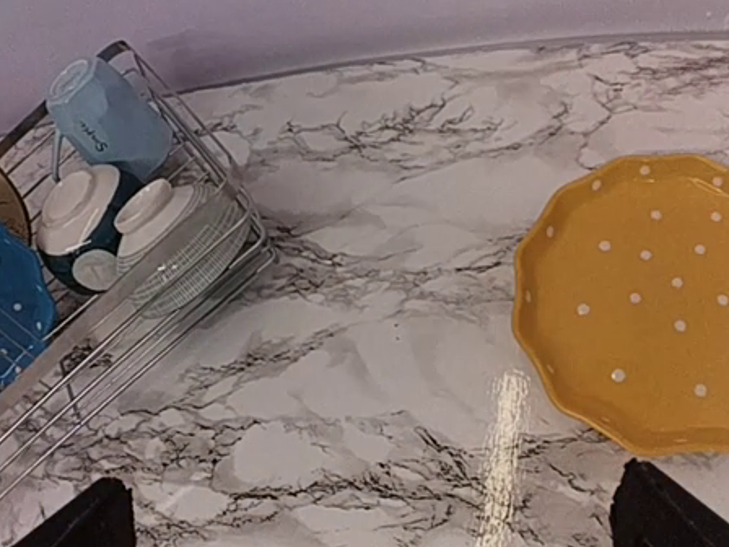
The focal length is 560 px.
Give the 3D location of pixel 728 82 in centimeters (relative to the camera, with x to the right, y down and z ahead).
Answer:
(29.2, -14.7, 36.4)

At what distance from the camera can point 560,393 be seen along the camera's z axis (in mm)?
284

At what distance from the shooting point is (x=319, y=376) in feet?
1.173

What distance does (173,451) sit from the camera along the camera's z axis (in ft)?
1.187

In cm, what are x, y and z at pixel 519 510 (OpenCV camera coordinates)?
(8.3, 12.8, 27.6)

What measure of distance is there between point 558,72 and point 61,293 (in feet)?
1.624

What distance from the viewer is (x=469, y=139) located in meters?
0.419

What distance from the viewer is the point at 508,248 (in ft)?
1.184

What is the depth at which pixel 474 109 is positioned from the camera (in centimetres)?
43.3

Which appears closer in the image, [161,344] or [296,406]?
[296,406]

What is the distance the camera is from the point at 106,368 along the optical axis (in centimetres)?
42.0

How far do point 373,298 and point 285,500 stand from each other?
14.3cm

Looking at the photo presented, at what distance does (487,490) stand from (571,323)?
10.6cm

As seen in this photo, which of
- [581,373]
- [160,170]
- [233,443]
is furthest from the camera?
[160,170]

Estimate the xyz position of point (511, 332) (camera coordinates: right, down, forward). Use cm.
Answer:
(8.8, 3.6, 33.0)

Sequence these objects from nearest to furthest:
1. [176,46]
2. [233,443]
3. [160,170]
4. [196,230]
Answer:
1. [196,230]
2. [233,443]
3. [160,170]
4. [176,46]

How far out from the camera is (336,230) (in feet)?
1.365

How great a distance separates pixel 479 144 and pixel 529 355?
18.5 cm

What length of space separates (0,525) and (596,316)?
0.481 metres

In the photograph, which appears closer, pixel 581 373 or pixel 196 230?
pixel 581 373

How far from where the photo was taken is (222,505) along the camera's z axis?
0.330 metres

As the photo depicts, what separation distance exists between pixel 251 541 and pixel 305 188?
0.888 ft

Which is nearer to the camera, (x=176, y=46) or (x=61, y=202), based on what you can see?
(x=61, y=202)
